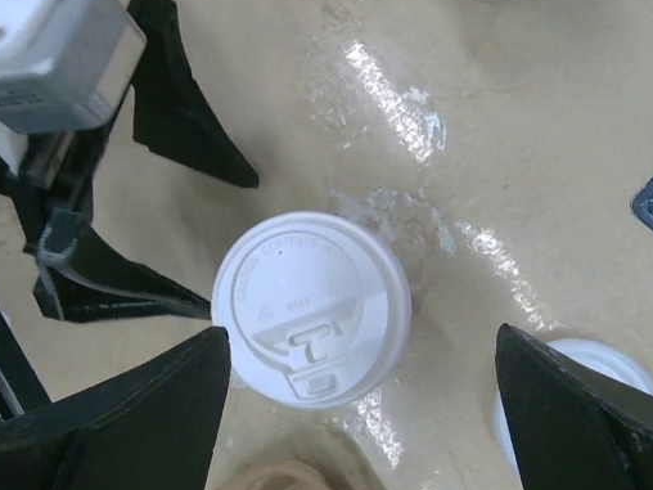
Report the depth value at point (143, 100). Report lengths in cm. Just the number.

27.9

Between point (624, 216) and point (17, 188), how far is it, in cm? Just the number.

31.2

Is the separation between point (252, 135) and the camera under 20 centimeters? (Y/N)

N.

